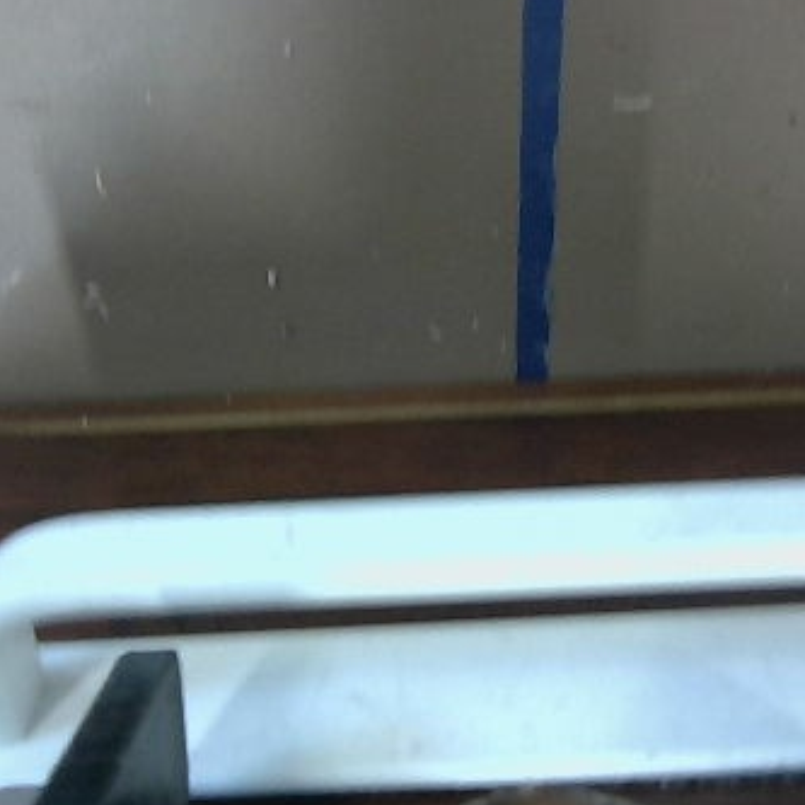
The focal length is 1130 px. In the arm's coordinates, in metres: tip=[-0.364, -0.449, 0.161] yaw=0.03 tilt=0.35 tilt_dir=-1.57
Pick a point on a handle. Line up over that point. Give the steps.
Handle: at (252, 549)
Spot straight below the gripper: (498, 199)
Error right in the picture ≈ -0.044 m
Error up in the picture ≈ -0.009 m
Picture right, in the arm's axes = (cos(yaw), sin(yaw)) = (cos(0.03), sin(0.03)) = (1.000, 0.030)
Picture up, in the arm's axes = (-sin(yaw), cos(yaw)) = (-0.030, 1.000)
Move = error right · picture right + error up · picture up = -0.044 · (1.000, 0.030) + (-0.009) · (-0.030, 1.000) = (-0.044, -0.010) m
Target = tip + move = (-0.364, -0.449) + (-0.044, -0.010) = (-0.408, -0.459) m
Length of the move = √((-0.044)² + (-0.010)²) = 0.045 m
Lined up to begin with (within 0.02 m)? 0.045 ≥ 0.02, so no
